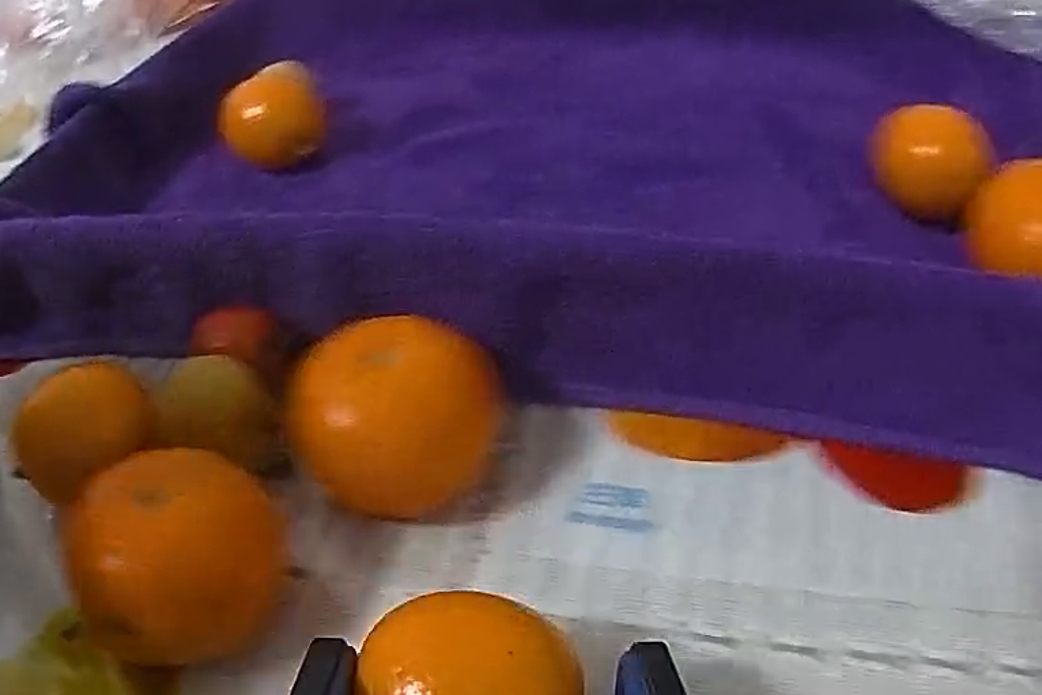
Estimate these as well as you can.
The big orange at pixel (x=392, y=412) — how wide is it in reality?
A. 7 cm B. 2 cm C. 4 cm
C.
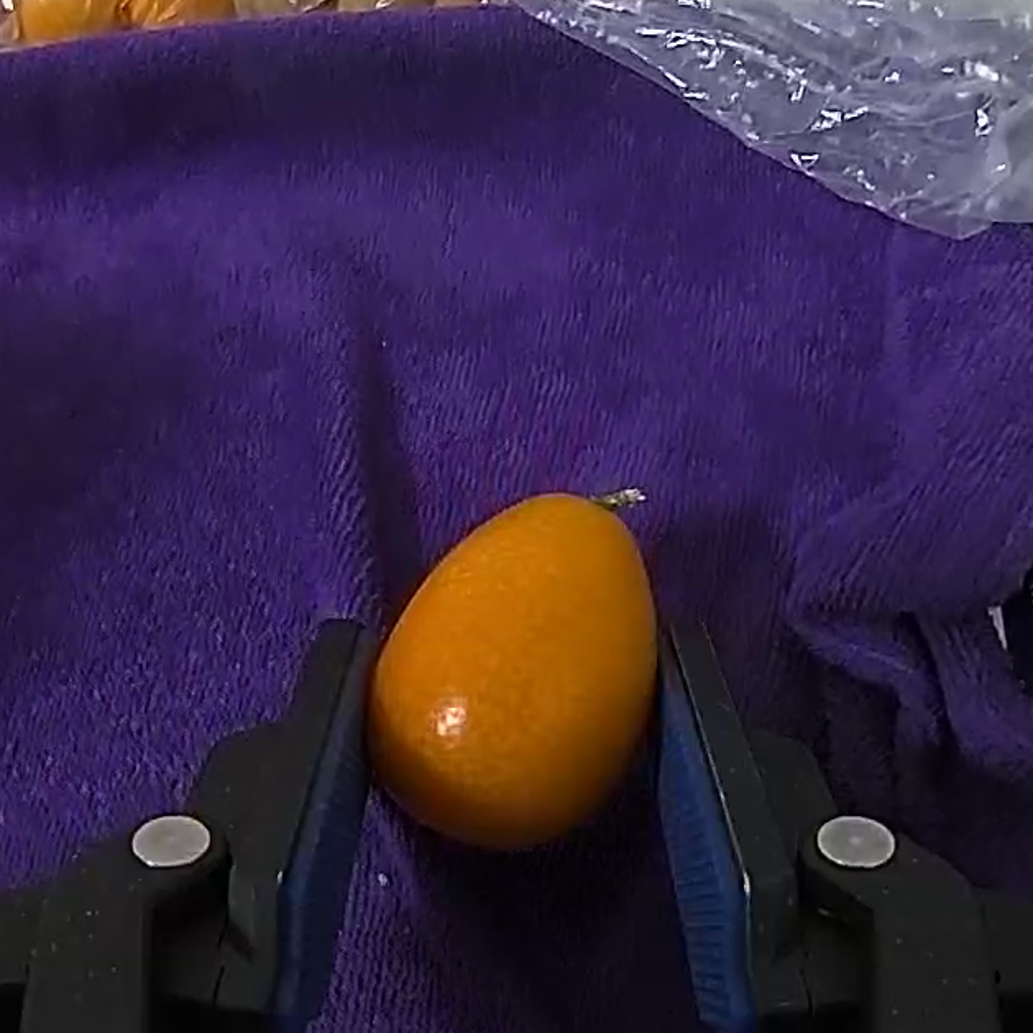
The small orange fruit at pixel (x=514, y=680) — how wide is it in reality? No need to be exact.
3 cm.
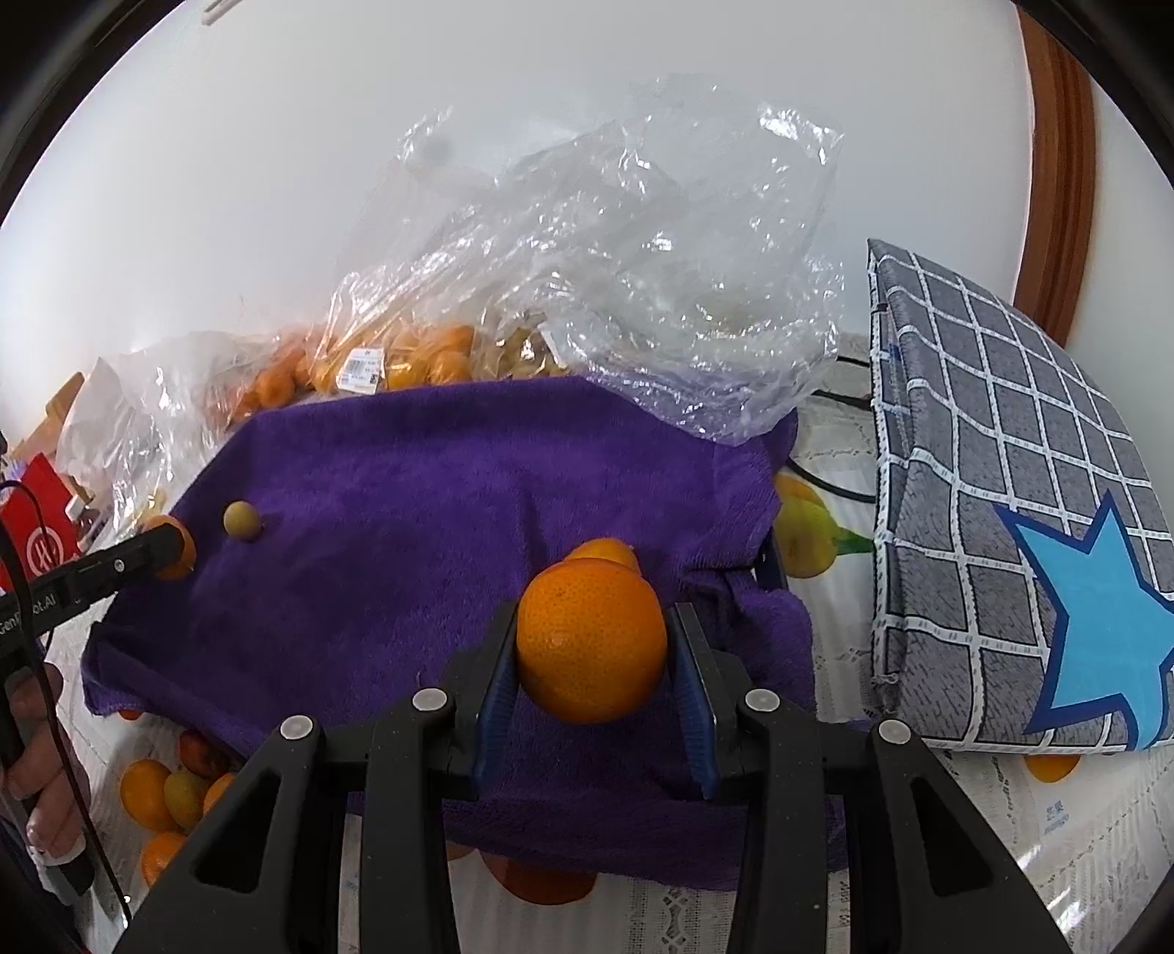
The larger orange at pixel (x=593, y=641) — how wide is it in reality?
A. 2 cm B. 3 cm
B.
